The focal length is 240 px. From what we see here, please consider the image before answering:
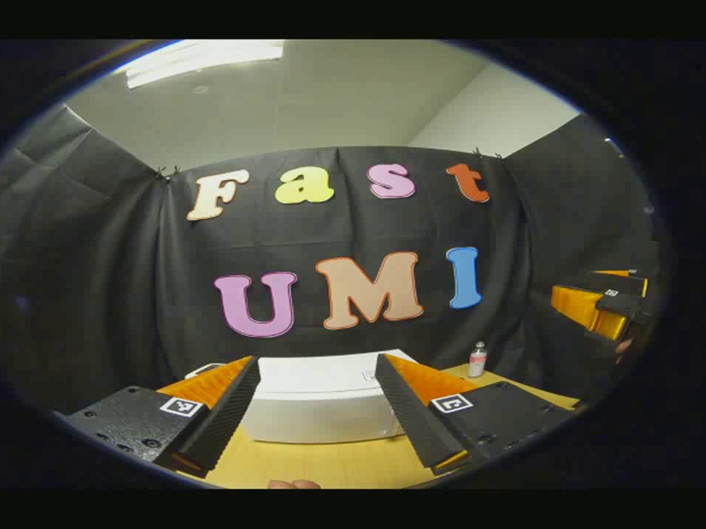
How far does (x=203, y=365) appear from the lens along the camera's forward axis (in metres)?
0.703

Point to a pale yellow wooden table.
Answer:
(321, 464)

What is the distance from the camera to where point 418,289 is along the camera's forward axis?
2.761 ft

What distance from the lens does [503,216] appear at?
930 mm

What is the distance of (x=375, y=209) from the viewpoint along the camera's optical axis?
0.881m

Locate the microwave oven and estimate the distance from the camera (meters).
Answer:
(321, 404), 0.364 meters

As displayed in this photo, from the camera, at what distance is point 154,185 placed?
2.437 ft

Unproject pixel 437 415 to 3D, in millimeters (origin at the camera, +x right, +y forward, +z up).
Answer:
(39, 74, -70)

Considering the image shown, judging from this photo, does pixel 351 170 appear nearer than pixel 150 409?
No

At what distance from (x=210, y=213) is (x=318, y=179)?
46.8 centimetres

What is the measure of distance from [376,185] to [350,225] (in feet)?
0.788

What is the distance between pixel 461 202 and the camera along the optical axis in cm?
91.8

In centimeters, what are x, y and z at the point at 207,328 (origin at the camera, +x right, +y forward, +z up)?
(-53.9, 73.0, -27.7)

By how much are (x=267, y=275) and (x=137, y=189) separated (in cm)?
74.6

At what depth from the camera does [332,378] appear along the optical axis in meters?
0.457

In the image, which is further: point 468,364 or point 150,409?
point 468,364

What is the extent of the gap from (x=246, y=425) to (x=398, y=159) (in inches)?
46.71

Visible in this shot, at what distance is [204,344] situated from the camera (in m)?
0.719
